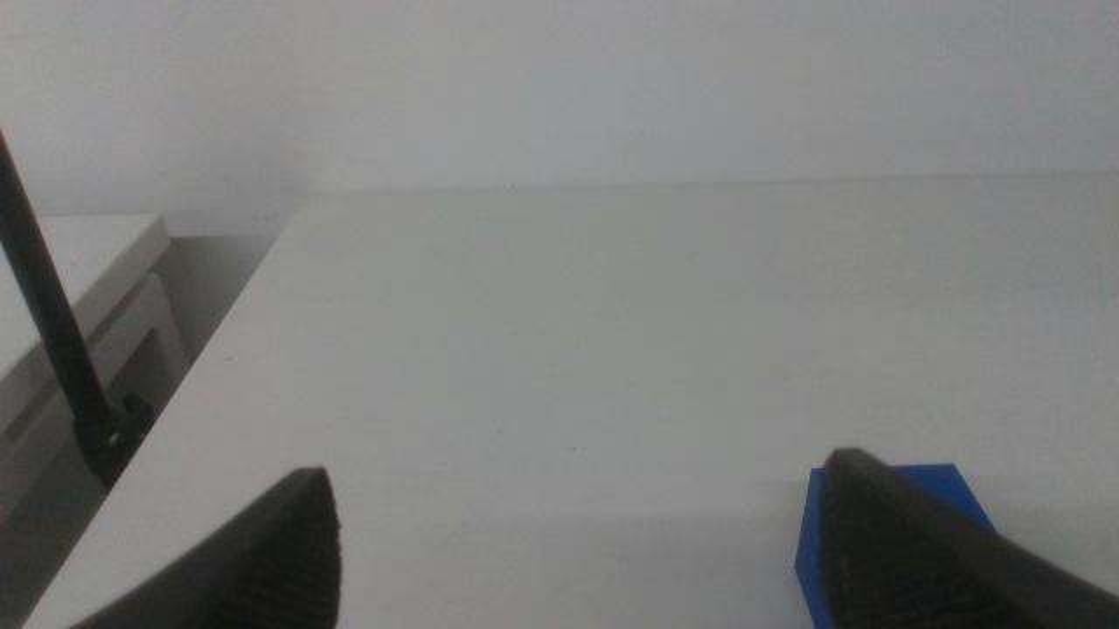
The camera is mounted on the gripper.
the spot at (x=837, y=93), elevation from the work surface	73 mm.
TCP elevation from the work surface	161 mm.
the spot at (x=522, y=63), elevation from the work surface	101 mm.
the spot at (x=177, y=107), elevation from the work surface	75 mm.
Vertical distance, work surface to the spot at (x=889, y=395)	0 mm.
